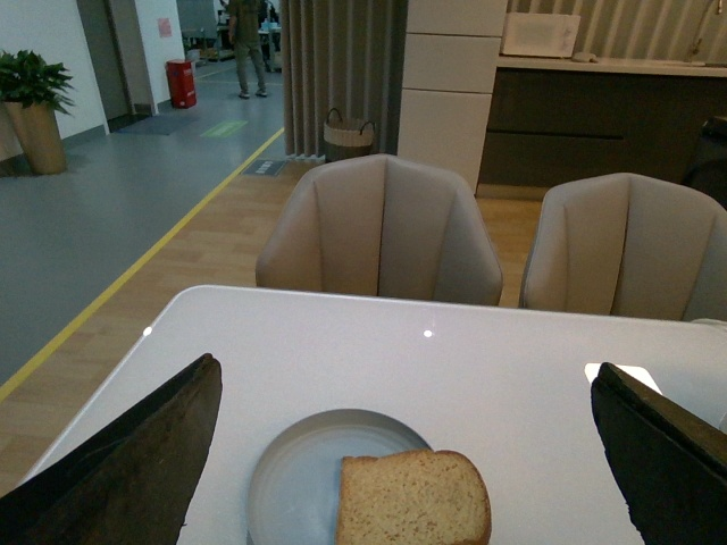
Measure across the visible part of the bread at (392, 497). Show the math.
Physical size ≈ 13.4 cm
Edge pixels: (340, 497), (487, 497)
Apparent size = 487 − 340 = 147 px
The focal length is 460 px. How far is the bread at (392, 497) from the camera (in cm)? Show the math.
Depth = focal length × physical size / apparent size = 460 × 13.4 / 147 = 41.9 cm
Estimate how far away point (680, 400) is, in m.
0.60
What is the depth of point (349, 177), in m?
0.89
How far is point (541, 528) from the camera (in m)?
0.43
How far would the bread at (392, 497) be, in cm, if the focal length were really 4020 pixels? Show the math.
Depth = focal length × physical size / apparent size = 4020 × 13.4 / 147 = 366.4 cm
